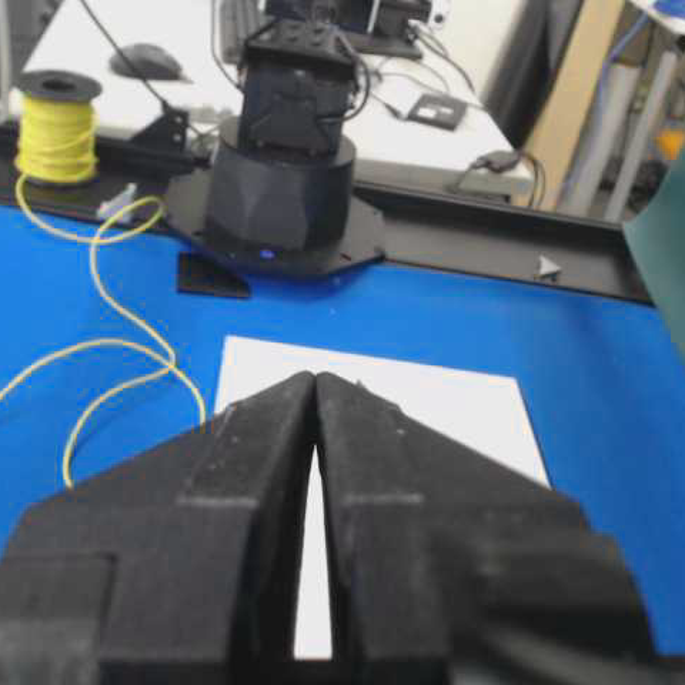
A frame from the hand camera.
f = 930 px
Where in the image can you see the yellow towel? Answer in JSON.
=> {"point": null}
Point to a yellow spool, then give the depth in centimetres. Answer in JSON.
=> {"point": [59, 124], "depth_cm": 85.4}
